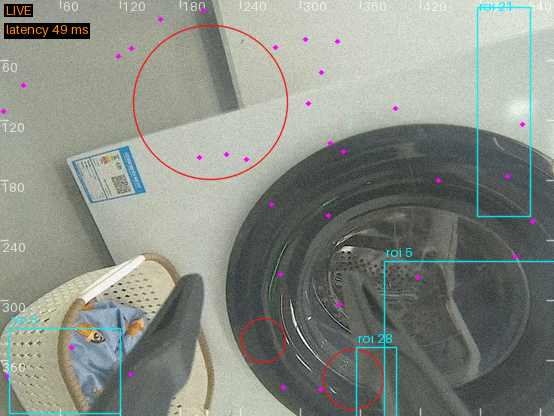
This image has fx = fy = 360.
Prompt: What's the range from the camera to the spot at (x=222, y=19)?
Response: 99.5 centimeters.

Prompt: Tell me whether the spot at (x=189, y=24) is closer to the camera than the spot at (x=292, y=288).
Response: Nope.

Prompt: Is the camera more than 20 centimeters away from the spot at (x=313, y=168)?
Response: Yep.

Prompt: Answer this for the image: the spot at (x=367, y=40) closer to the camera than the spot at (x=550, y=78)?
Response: Nope.

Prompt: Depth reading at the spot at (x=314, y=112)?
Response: 42.2 centimeters.

